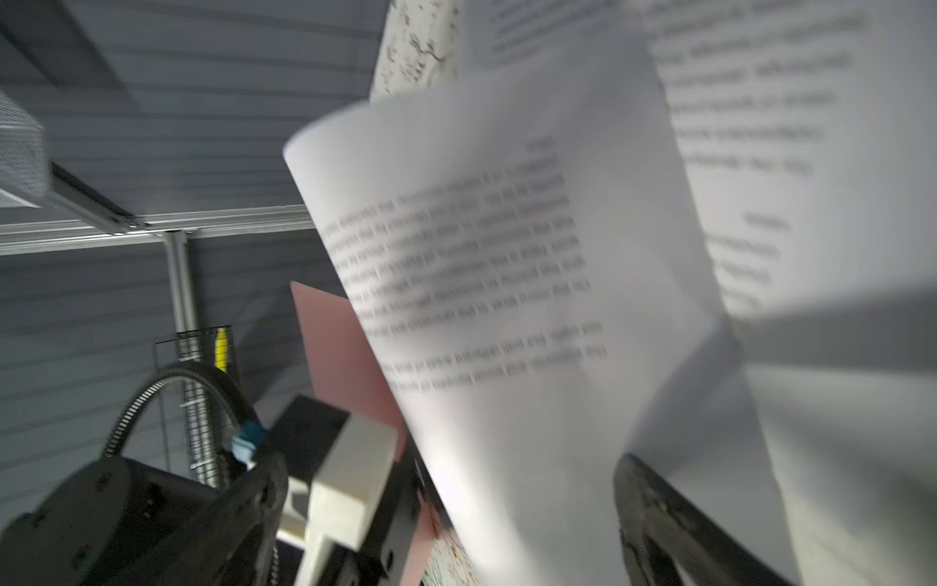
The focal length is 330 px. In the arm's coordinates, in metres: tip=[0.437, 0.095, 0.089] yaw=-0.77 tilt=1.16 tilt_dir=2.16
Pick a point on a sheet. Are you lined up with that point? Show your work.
Sheet: at (571, 240)
Going straight down, the gripper lands at: (630, 401)
Offset right in the image ≈ -0.004 m
Offset up in the image ≈ 0.059 m
Image right, in the arm's axes = (cos(yaw), sin(yaw)) = (cos(-0.77), sin(-0.77)) = (0.718, -0.696)
Image up, in the arm's axes = (-sin(yaw), cos(yaw)) = (0.696, 0.718)
Move = offset right × image right + offset up × image up = -0.004 × (0.718, -0.696) + 0.059 × (0.696, 0.718) = (0.038, 0.045) m
New position = tip + move = (0.437, 0.095) + (0.038, 0.045) = (0.475, 0.140) m
Length of the move = √(0.038² + 0.045²) = 0.059 m
Lined up (within 0.02 m)? 0.059 ≥ 0.02, so no
